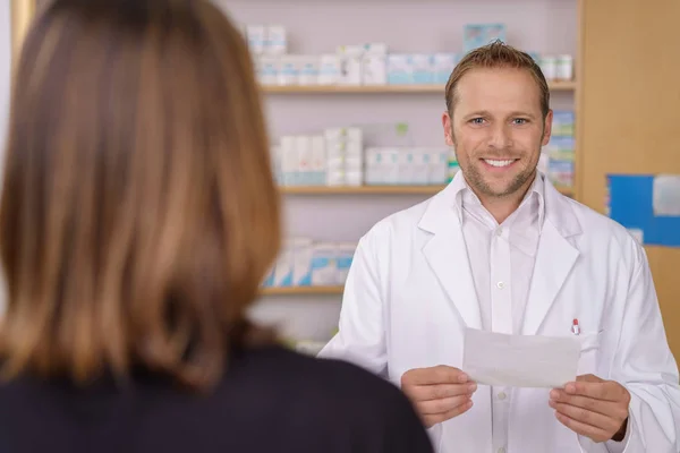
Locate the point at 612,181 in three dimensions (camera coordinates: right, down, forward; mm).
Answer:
(1405, -231, 4027)

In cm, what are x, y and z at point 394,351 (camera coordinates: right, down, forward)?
(15, 34, 214)

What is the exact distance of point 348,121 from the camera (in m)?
4.37

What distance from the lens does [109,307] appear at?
2.31ft

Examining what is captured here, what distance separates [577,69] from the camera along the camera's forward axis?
4.03 meters

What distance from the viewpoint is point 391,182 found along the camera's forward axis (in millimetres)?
4090

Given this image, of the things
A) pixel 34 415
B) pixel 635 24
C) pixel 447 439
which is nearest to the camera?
pixel 34 415

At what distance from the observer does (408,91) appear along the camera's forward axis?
13.4ft

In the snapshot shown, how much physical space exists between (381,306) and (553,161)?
2209 millimetres

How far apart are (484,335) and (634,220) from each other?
8.66ft

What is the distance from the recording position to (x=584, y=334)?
203cm

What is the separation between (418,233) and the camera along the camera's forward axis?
7.25ft

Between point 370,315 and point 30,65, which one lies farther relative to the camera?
point 370,315

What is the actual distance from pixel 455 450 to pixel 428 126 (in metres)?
2.64

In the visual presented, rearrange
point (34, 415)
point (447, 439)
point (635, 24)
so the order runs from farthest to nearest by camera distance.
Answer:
point (635, 24) > point (447, 439) > point (34, 415)

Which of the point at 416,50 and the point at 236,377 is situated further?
the point at 416,50

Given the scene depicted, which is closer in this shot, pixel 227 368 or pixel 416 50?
pixel 227 368

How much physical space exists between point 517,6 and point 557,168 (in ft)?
3.20

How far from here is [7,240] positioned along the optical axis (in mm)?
736

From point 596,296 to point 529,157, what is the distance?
16.1 inches

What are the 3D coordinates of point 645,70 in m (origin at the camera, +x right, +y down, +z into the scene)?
(1.54, -0.79, 3.95)

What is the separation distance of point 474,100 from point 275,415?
5.22ft

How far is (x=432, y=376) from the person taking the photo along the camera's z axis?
1.76 m
